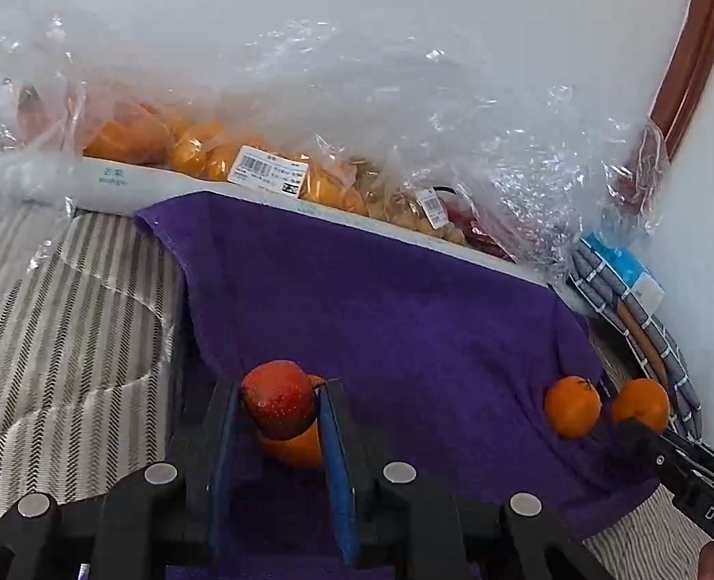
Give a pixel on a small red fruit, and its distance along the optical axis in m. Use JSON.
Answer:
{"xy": [279, 398], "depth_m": 0.110}

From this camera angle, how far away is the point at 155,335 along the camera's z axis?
190mm

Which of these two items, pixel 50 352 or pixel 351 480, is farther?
pixel 50 352

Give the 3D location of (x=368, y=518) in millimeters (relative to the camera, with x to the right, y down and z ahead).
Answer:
(4, 44, 73)

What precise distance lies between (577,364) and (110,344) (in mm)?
341

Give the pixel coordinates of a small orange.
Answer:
(295, 448)

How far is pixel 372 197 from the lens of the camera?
366 millimetres

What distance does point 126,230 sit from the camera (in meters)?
0.235

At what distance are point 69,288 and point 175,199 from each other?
0.077 meters

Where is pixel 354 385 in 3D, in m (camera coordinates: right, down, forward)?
(0.000, 0.050, 0.218)

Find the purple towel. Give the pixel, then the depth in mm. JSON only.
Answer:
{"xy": [387, 305], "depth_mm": 285}

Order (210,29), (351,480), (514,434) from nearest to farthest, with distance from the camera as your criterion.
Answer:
1. (351,480)
2. (514,434)
3. (210,29)

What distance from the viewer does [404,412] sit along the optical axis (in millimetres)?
219

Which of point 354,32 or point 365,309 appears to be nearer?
point 365,309

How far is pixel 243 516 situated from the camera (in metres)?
0.138

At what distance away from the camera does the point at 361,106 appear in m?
0.370

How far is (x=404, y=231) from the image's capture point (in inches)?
12.73

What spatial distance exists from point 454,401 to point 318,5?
1.161 ft

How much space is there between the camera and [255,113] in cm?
33.0

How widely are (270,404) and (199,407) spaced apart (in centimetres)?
6.8
